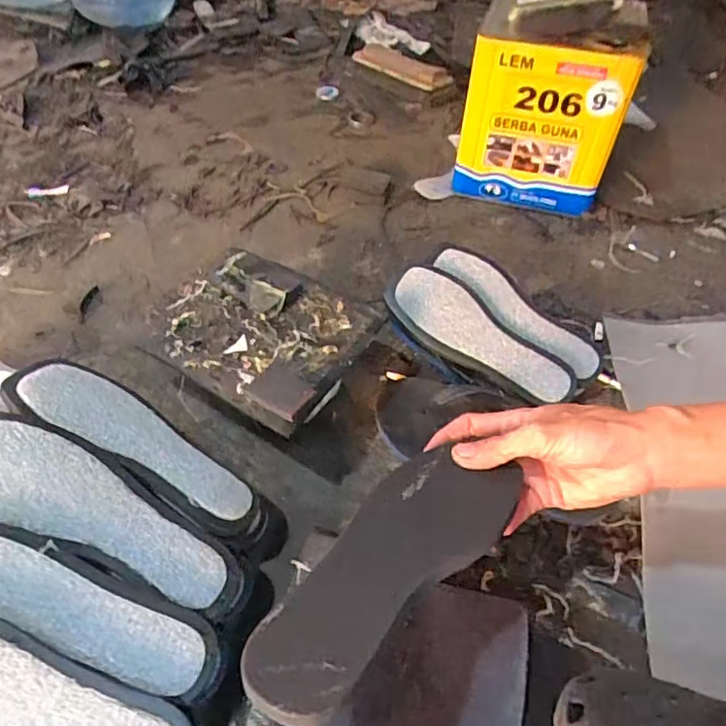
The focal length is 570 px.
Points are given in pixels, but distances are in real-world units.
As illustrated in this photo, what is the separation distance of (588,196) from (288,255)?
532 millimetres

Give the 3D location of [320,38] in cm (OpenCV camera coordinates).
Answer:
(-9.2, -70.7, 121.8)

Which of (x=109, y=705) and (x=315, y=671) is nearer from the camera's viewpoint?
(x=315, y=671)

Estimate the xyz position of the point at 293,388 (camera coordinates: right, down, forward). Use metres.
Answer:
(-0.066, 0.024, 0.533)

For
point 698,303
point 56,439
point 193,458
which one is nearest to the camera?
point 56,439

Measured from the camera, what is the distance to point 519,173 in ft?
3.059

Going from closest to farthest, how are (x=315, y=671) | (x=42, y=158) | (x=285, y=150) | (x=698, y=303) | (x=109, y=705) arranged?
(x=315, y=671) → (x=109, y=705) → (x=698, y=303) → (x=42, y=158) → (x=285, y=150)

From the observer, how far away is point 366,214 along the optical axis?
36.22 inches

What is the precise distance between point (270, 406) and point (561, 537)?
32.0cm

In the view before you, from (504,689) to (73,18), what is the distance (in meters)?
1.496

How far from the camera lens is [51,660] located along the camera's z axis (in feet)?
1.250

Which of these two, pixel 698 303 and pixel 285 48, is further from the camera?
pixel 285 48

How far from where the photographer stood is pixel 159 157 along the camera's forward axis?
979 millimetres

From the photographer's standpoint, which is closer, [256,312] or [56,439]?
[56,439]

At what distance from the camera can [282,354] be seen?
57.9cm

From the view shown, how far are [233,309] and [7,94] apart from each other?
859 millimetres

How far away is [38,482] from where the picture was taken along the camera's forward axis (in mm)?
439

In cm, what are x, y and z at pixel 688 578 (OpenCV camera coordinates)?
(30.1, 20.0, 53.6)

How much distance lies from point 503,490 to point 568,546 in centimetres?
19.0

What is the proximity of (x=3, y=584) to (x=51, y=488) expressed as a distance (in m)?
0.074

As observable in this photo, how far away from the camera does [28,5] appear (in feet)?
4.148

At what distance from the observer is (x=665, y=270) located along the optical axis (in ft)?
2.912

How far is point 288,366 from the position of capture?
22.08 inches
